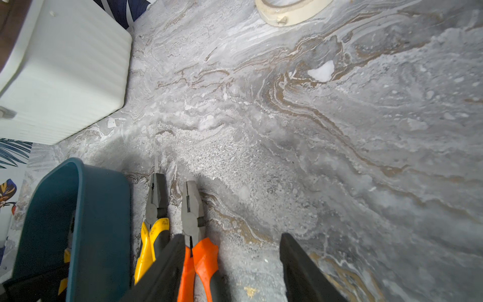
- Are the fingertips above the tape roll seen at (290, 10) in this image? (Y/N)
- N.
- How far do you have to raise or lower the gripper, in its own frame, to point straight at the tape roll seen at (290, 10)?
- Up by 0.127 metres.
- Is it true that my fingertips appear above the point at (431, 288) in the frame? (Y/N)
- Y.
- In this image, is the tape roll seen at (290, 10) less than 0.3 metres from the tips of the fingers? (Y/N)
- Y.
